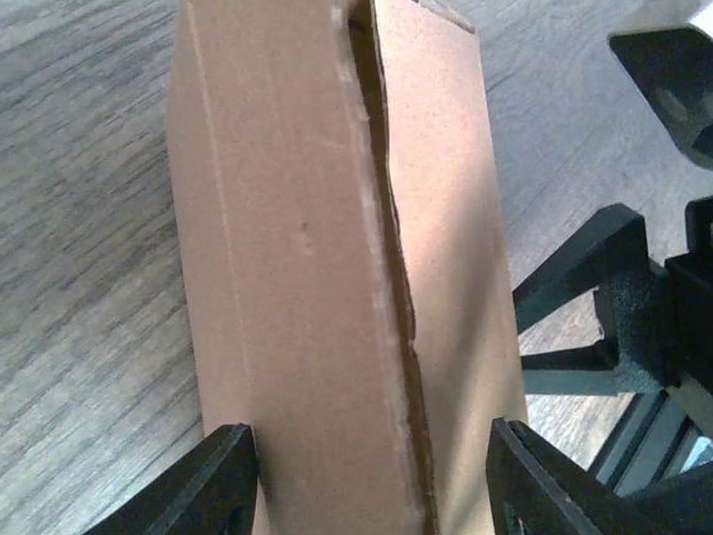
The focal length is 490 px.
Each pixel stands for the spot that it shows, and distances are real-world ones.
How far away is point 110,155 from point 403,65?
0.434 feet

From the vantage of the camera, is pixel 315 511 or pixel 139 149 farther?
pixel 139 149

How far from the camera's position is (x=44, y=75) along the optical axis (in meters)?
0.172

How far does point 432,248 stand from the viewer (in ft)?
0.299

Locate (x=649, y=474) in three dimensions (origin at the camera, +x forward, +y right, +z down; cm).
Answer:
(28.7, 17.7, 12.5)

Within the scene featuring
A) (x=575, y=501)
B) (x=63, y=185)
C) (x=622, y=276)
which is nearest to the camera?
(x=575, y=501)

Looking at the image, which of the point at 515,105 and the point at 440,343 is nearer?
the point at 440,343

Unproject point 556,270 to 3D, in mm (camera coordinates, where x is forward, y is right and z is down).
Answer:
(153, 63, 1)

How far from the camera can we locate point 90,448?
0.558 ft

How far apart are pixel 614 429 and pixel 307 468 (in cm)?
25.7

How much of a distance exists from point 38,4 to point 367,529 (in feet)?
0.653

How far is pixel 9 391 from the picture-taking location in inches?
6.38

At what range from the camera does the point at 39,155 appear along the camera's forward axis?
0.558ft

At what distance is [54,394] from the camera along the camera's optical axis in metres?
0.167

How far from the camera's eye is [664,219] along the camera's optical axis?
0.309 m

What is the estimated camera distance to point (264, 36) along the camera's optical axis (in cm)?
8.2

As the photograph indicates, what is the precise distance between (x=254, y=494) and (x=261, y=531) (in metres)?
0.010

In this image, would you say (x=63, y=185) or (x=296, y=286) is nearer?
(x=296, y=286)

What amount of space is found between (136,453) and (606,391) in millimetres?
168

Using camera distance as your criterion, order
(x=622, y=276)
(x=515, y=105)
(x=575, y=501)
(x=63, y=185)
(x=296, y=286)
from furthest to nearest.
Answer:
(x=515, y=105), (x=63, y=185), (x=622, y=276), (x=296, y=286), (x=575, y=501)

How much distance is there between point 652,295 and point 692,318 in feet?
0.043

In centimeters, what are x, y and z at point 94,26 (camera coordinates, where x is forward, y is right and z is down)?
(18.0, -9.5, -8.7)

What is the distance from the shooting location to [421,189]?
0.091 meters
